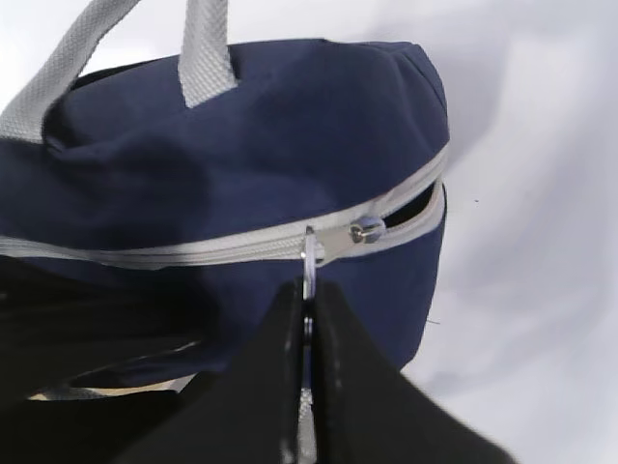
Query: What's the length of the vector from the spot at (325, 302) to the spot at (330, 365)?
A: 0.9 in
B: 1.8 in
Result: A
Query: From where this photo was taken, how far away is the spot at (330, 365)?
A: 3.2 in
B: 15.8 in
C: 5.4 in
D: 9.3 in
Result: A
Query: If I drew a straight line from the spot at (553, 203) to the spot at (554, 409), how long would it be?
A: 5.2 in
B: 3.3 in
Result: A
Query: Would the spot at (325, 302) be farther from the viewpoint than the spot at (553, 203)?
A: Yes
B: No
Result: B
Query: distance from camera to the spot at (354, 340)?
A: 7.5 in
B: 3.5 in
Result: B
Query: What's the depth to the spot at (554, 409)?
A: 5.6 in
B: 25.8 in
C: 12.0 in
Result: C
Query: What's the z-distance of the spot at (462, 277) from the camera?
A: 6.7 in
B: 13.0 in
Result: B
